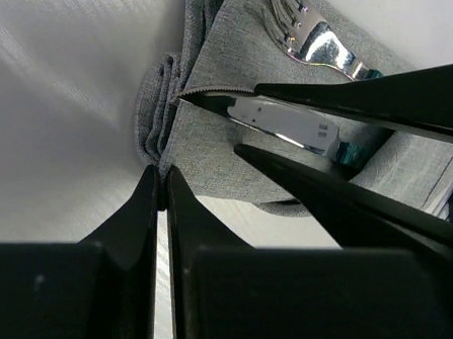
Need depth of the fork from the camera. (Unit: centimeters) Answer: 16.9 centimetres or so.
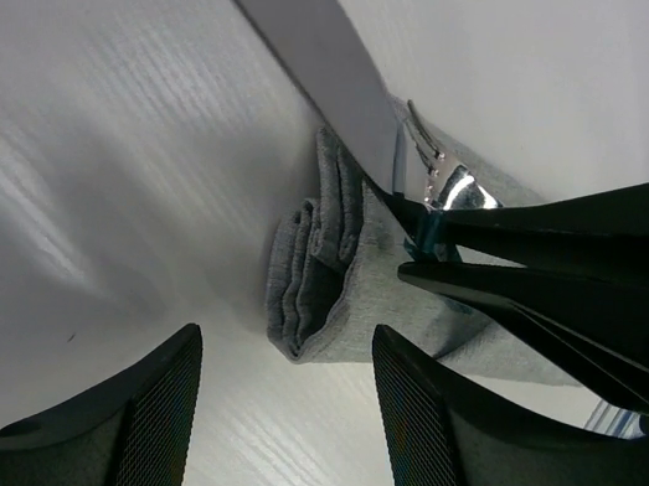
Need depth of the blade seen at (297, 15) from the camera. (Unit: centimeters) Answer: 15.3 centimetres or so.
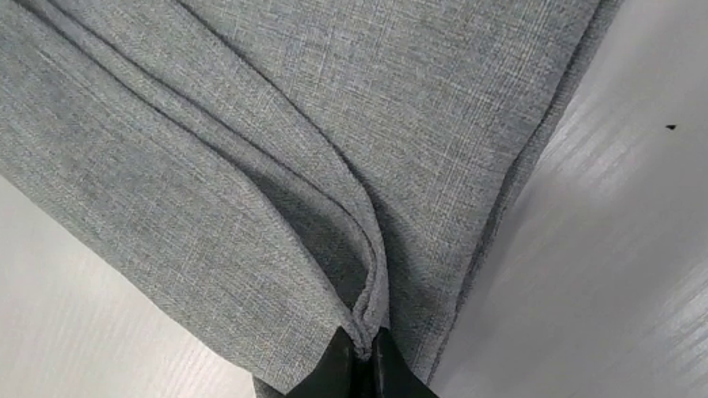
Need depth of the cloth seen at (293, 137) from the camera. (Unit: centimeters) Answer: 16.1 centimetres or so.
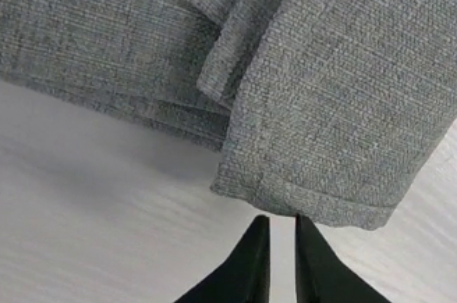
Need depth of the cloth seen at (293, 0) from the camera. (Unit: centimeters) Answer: 12.7 centimetres or so.
